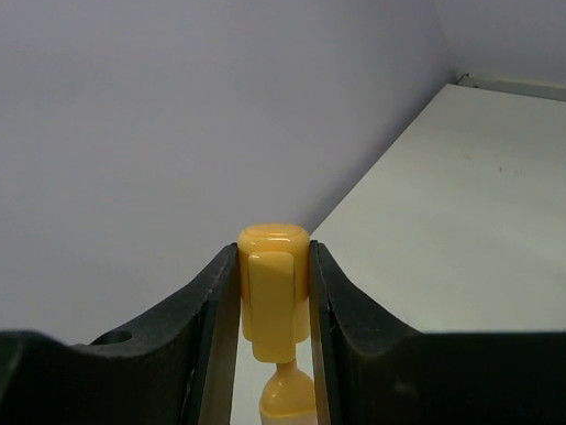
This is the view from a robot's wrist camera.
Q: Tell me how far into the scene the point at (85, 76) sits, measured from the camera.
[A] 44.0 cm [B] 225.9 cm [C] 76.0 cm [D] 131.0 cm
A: A
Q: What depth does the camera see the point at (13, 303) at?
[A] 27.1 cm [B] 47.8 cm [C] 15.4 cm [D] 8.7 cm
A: B
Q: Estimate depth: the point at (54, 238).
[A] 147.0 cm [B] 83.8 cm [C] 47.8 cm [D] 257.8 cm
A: C
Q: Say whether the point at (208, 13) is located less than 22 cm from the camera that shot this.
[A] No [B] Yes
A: A
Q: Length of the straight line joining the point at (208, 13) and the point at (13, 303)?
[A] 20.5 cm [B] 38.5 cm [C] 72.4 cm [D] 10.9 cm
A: B
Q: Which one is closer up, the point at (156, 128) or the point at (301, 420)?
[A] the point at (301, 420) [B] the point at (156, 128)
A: A
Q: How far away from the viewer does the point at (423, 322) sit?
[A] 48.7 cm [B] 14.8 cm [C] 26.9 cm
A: A
